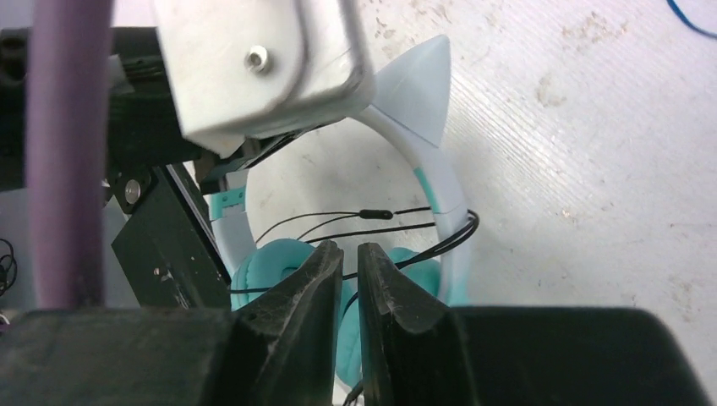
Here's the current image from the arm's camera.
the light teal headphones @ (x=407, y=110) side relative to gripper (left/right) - Right.
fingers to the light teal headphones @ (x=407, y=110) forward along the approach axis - 61 millimetres.
